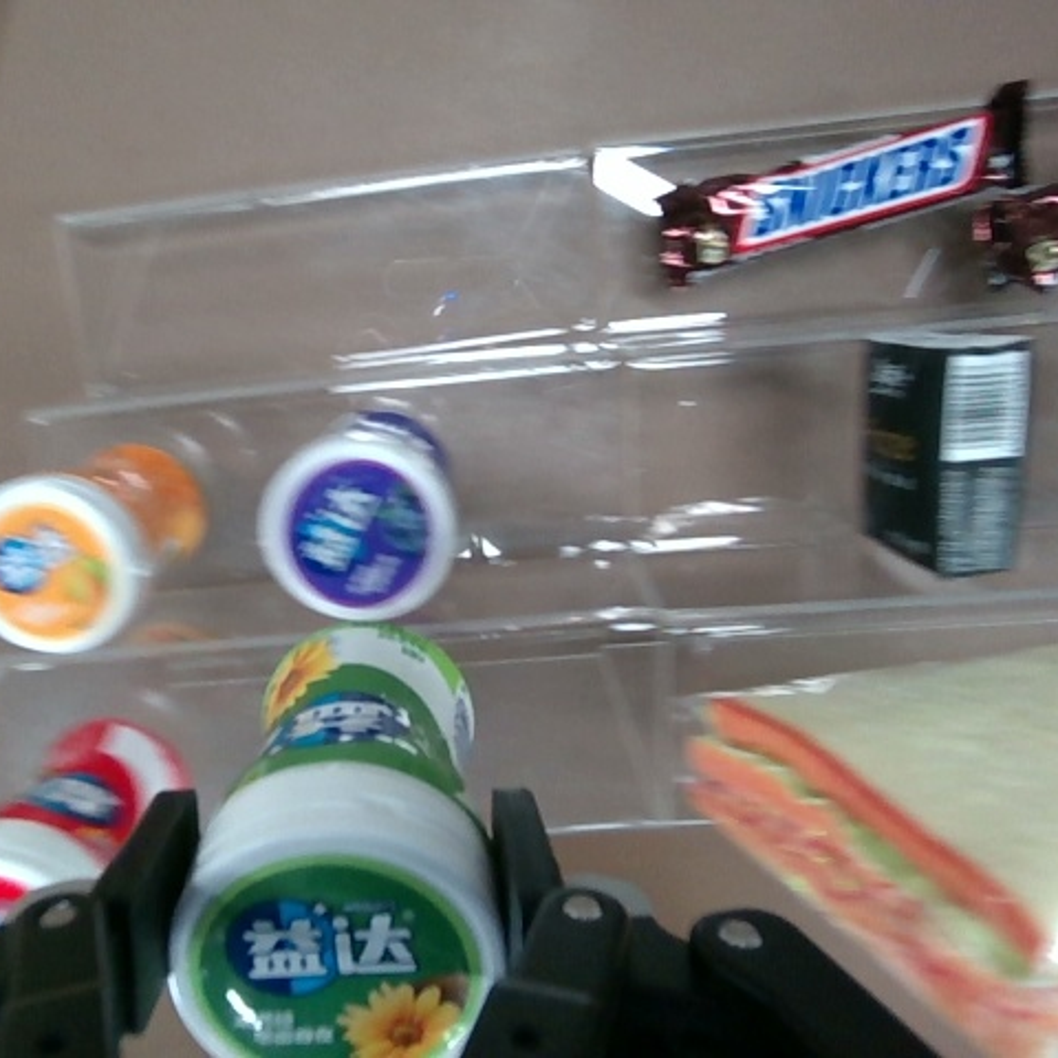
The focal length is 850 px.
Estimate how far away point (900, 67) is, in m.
0.356
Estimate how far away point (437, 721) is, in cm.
18.2
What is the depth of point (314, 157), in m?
0.383
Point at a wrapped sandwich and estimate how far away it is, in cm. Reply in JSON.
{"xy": [926, 829], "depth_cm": 19.9}
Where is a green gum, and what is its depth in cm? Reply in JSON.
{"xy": [338, 911], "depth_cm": 12.8}
